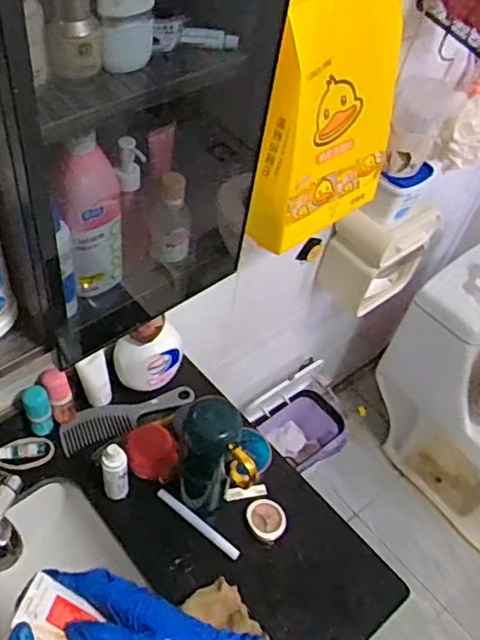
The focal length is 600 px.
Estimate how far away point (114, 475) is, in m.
0.772
